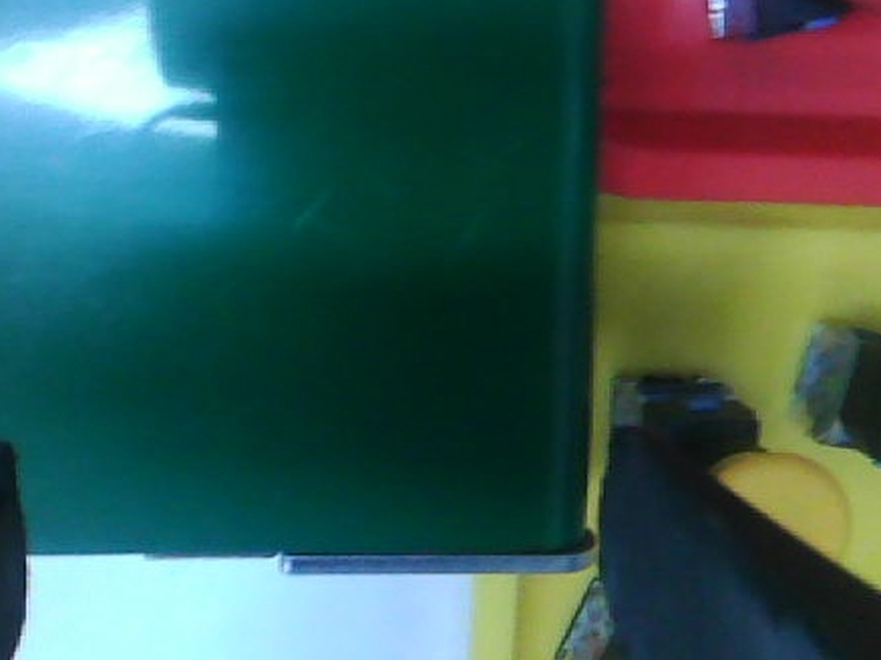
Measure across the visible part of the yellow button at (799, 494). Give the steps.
True size ≈ 3.1 cm
Endpoints: (742, 454), (849, 530)
Apparent size = √((849 − 742)² + (530 − 454)²) = 131 px
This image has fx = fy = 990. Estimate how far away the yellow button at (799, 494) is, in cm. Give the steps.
Depth = focal length × true size / apparent size = 990 × 3.1 / 131 = 23.4 cm
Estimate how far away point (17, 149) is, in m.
0.22
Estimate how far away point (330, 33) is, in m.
0.22
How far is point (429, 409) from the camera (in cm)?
24.0
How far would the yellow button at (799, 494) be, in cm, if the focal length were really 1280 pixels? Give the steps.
Depth = focal length × true size / apparent size = 1280 × 3.1 / 131 = 30.3 cm
